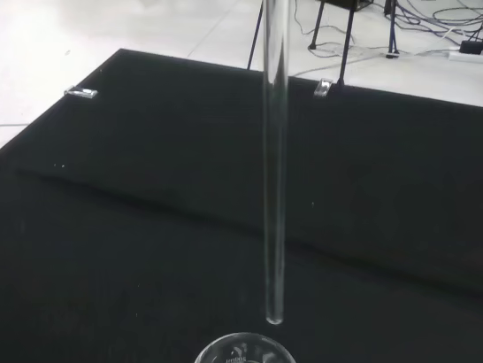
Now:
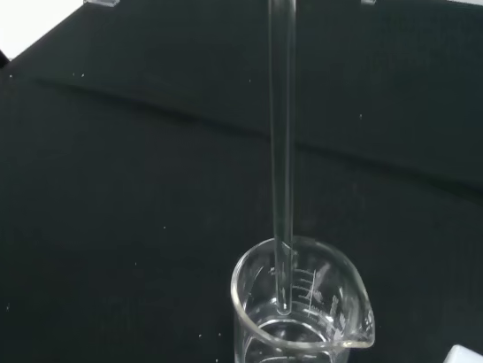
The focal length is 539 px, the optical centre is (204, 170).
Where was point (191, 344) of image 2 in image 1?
out of view
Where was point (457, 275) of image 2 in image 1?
[394, 355]
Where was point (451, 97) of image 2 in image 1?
[391, 185]
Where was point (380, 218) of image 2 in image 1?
[328, 301]
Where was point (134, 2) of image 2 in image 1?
[111, 93]
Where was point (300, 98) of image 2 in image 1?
[259, 187]
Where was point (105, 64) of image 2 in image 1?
[84, 154]
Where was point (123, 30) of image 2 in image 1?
[100, 121]
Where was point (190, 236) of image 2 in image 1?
[159, 323]
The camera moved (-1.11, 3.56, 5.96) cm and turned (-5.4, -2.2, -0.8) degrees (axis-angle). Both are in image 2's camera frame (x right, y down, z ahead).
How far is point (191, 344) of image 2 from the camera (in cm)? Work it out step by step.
In image 1: out of view, so can't triangulate
Estimated depth ≈ 35.8 cm
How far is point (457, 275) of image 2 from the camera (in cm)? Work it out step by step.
In image 1: (394, 355)
Lens distortion: small
Corrected for the turn = (394, 355) rotated by (5.4, 2.2, 0.8) degrees = (410, 305)
Shift in x = 410 − 457 = -47 px
Pixels from centre = 410 − 204 = 206 px
Depth = (focal length × move right − pixels from centre × move ahead) ÷ shift = (539 × (-1.11) − 206 × 5.96) ÷ (-47) = (-598.29 − 1227.76) ÷ (-47) = -1826.05 ÷ (-47) = 38.9 cm
